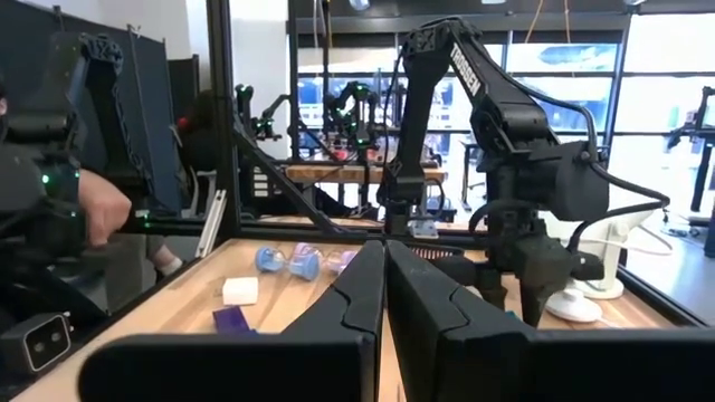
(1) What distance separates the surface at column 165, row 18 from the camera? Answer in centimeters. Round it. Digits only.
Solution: 347
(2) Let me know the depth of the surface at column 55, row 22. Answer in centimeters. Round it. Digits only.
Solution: 246
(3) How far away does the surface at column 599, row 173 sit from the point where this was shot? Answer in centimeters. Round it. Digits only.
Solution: 34
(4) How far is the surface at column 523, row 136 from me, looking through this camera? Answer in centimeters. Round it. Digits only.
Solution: 40
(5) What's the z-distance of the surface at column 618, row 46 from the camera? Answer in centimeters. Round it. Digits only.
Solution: 390
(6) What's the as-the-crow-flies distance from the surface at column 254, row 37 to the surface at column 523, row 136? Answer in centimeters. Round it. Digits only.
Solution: 336
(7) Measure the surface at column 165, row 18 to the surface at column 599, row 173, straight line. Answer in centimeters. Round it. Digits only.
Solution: 412
